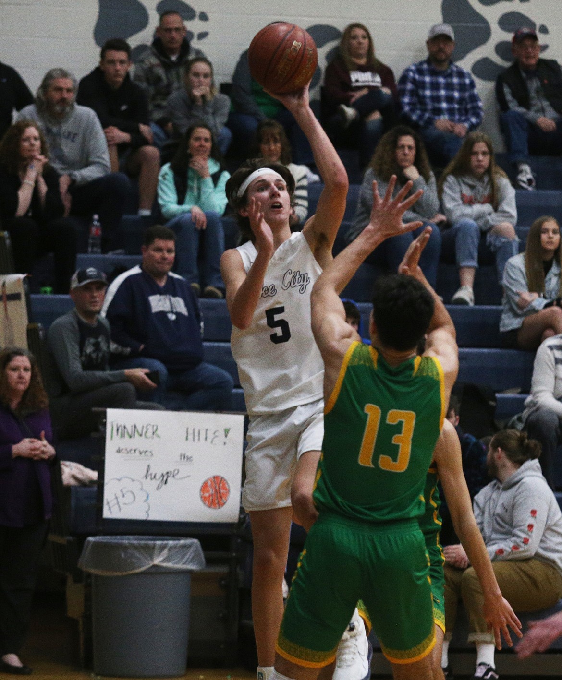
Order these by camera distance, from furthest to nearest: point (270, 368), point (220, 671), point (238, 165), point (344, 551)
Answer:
point (238, 165), point (220, 671), point (270, 368), point (344, 551)

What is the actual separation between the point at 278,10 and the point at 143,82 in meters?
1.82

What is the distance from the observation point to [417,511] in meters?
6.35

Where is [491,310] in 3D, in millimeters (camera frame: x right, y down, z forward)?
(1664, -232, 16656)

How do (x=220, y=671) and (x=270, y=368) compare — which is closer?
(x=270, y=368)

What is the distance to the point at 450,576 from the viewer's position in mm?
12082

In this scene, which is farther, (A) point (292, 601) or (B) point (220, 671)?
(B) point (220, 671)

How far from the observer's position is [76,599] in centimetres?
1271

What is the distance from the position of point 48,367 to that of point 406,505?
7.74 metres

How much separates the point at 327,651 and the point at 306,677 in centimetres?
10

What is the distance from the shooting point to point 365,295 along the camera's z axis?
56.4 ft

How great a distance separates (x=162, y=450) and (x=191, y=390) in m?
1.67

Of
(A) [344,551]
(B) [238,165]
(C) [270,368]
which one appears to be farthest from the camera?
(B) [238,165]

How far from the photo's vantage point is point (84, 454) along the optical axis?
1428 centimetres

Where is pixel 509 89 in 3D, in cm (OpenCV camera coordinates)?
(222, -243, 2040)

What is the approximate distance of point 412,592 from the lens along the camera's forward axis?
20.2 ft

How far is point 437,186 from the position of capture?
1781cm

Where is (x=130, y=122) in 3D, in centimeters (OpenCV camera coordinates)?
(-131, -190, 1833)

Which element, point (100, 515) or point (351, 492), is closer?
point (351, 492)

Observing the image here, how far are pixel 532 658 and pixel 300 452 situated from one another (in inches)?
210

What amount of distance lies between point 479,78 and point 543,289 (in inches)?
237

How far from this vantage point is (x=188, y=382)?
14.2 metres

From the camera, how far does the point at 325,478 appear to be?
20.8 ft
